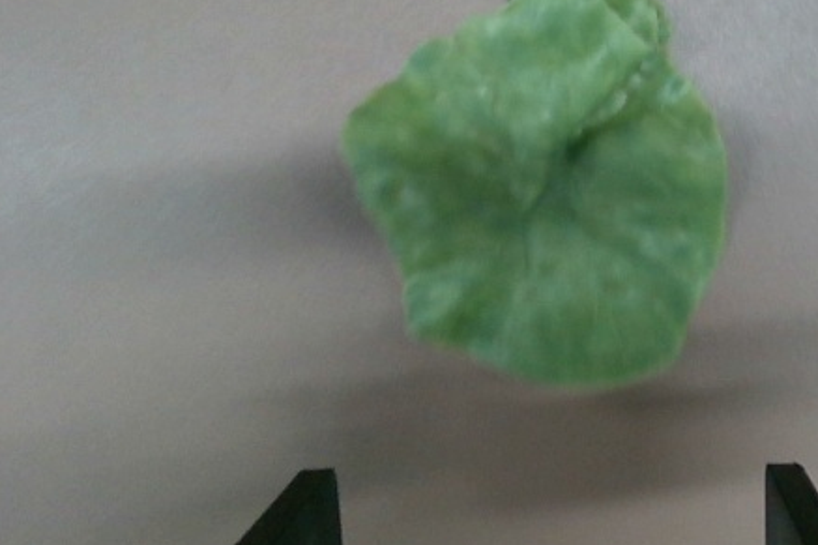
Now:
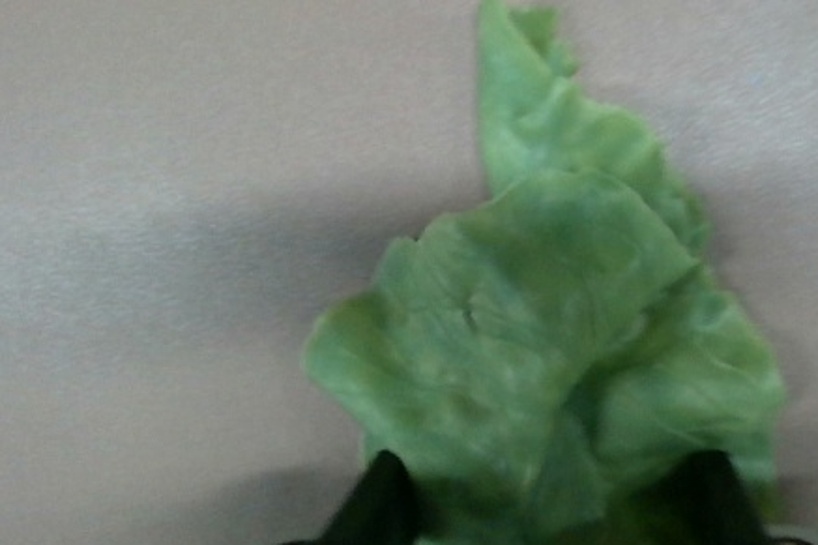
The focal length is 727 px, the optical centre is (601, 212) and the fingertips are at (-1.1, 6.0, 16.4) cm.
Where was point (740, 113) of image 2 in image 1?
out of view
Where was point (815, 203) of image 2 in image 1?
[762, 14]
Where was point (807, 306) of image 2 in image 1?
[750, 88]
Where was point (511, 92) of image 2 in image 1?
out of view
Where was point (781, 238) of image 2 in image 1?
[734, 39]
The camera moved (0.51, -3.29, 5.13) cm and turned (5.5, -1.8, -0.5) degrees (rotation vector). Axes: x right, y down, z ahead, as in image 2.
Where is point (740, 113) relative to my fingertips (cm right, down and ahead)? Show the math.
Same point in image 1: out of view, so can't triangulate
Depth by eye ≈ 14.7 cm
Right of the camera = (x - centre x) × depth / focal length = (740 - 601) × 14.7 / 727 = 2.8 cm
Down from the camera = (y - centre y) × depth / focal length = (113 - 212) × 14.7 / 727 = -2.0 cm
From the fingertips = (right, down, depth) - fingertips = (2.8, -2.0, 14.7) - (-1.1, 6.0, 16.4) = (3.9, -8.0, -1.7) cm
Between the fingers? no
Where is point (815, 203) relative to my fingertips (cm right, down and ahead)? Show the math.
Same point in image 1: (762, 14)
Lens distortion: small
Without the rotation = (762, 14) rotated by (-5.5, 1.8, 0.5) degrees = (784, 88)
Parallax in y = 88 - 203 = -115 px
Pixels from centre = 88 - 212 = -124 px
Depth = (focal length × move down - pixels from centre × move ahead) / parallax = (727 × (-3.29) - (-124) × 5.13) / (-115) = (-2391.83 - (-636.12)) / (-115) = -1755.71 / (-115) = 15.3 cm
Right of the camera = (x - centre x) × depth / focal length = (815 - 601) × 15.3 / 727 = 4.5 cm
Down from the camera = (y - centre y) × depth / focal length = (203 - 212) × 15.3 / 727 = -0.2 cm
From the fingertips = (right, down, depth) - fingertips = (4.5, -0.2, 15.3) - (-1.1, 6.0, 16.4) = (5.6, -6.2, -1.1) cm
Between the fingers? no
